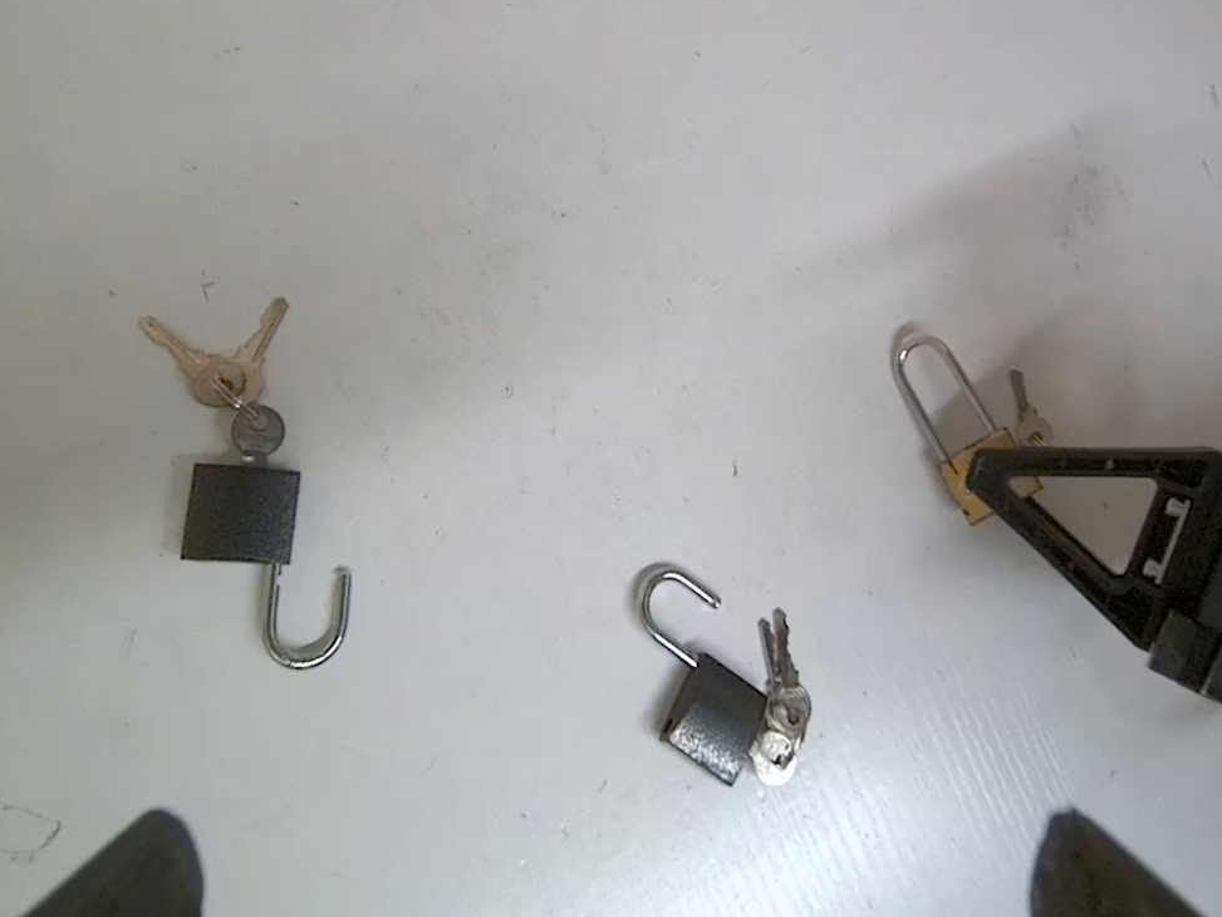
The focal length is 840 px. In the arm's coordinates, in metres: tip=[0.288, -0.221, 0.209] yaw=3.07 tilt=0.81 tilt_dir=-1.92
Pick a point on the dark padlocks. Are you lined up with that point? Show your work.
Dark padlocks: pixel (240, 513)
Spot straight below the gripper: (444, 742)
Error right in the picture ≈ -0.068 m
Error up in the picture ≈ 0.065 m
Picture right, in the arm's axes = (cos(yaw), sin(yaw)) = (cos(3.07), sin(3.07)) = (-0.997, 0.072)
Picture up, in the arm's axes = (-sin(yaw), cos(yaw)) = (-0.072, -0.997)
Move = error right × picture right + error up × picture up = -0.068 × (-0.997, 0.072) + 0.065 × (-0.072, -0.997) = (0.063, -0.070) m
New position = tip + move = (0.288, -0.221) + (0.063, -0.070) = (0.351, -0.291) m
Distance to move = √(0.063² + (-0.070)²) = 0.094 m
Lined up (within 0.02 m)? 0.094 ≥ 0.02, so no
